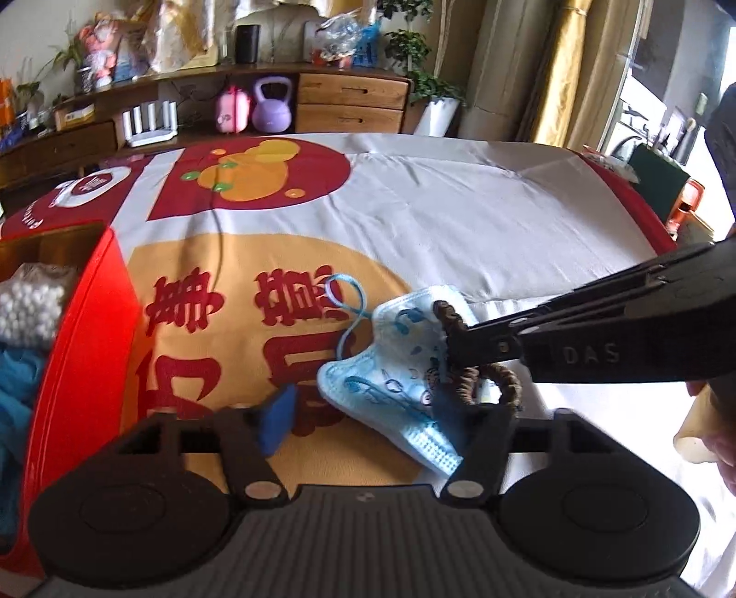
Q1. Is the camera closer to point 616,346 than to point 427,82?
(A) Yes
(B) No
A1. A

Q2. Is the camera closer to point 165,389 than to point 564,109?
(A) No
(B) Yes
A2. B

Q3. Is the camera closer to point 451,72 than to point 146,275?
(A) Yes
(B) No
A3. B

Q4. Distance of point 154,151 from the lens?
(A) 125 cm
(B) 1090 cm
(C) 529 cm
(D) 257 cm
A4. A

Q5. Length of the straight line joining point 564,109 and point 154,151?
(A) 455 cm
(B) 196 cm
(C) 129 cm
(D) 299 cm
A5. B

